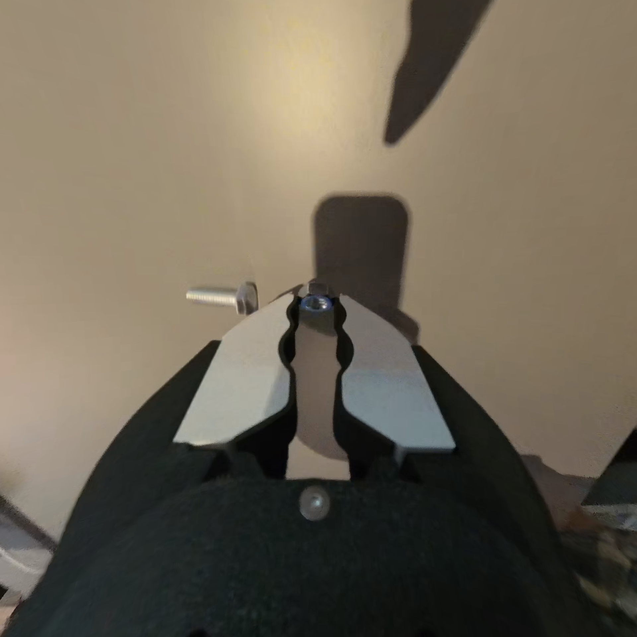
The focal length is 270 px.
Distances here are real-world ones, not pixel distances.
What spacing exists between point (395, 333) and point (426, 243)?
0.219 feet

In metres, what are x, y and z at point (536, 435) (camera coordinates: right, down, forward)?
(0.170, 0.091, 0.208)

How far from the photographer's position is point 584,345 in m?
0.167

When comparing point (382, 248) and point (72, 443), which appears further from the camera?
point (72, 443)

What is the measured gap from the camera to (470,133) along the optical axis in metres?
0.117

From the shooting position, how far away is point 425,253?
0.143 meters

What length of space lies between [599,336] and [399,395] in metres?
0.172

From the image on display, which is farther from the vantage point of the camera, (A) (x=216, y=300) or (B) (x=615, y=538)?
(B) (x=615, y=538)

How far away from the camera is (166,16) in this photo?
0.338 feet

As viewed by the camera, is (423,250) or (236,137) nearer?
(236,137)

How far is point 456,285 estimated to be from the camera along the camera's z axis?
151 mm

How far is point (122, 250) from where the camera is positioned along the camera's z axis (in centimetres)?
14.9

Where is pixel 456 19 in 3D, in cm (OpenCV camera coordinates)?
(5.2, -11.2, 10.0)

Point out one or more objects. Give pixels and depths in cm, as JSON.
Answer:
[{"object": "silver hex bolt", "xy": [224, 297], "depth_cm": 15.1}, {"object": "small silver nut", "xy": [316, 303], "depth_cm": 13.7}, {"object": "grey table", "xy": [172, 138], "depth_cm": 12.2}]

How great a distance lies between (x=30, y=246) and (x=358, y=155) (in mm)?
184

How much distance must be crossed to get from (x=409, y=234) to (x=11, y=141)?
19.5 cm

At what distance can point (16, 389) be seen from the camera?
204 millimetres

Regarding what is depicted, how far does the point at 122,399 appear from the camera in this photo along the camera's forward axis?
0.206 metres
